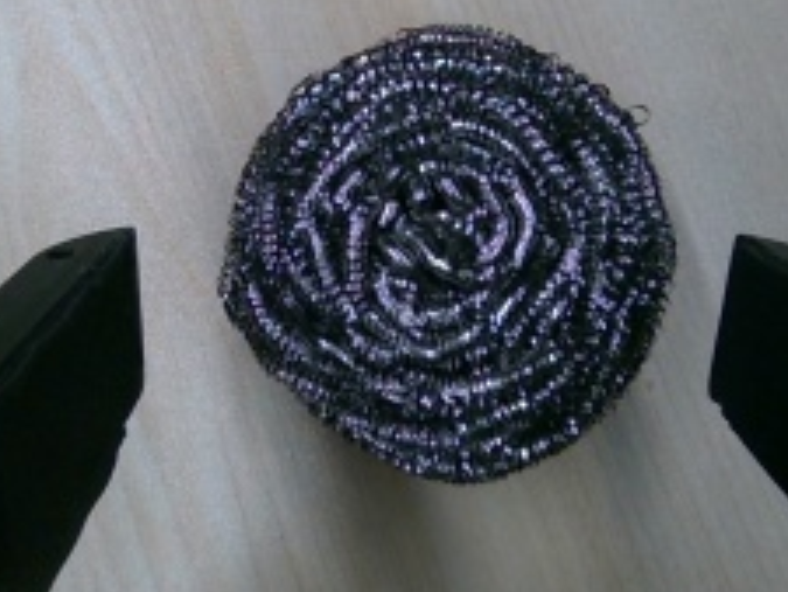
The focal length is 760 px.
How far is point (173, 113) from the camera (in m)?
0.134
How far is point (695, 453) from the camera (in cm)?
12.5
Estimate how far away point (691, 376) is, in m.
0.125
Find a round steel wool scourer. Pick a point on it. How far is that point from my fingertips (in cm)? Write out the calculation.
Where the fingertips would meet: pixel (412, 271), depth ≈ 11.2 cm
Round steel wool scourer: pixel (450, 257), depth ≈ 8.9 cm
Ahead = object depth − fingertip depth = 8.9 − 11.2 = -2.3 cm
Right of the fingertips ≈ 0.3 cm
Down from the fingertips ≈ -0.3 cm
Total distance = √(ahead² + right² + down²) = √((-2.3)² + 0.3² + (-0.3)²) = 2.3 cm
